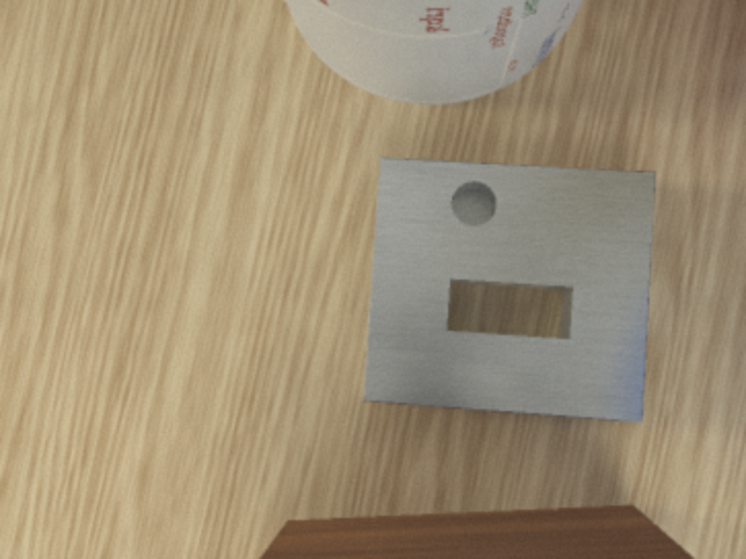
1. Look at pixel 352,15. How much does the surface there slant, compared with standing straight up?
about 0°
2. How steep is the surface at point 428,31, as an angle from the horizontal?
about 90°
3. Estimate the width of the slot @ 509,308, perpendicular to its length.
about 1.4 centimeters
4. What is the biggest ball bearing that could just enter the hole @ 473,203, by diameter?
about 1.2 centimeters
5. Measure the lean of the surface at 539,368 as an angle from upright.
about 90°
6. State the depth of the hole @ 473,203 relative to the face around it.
about 1.1 centimeters
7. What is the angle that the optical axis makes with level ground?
about 84°
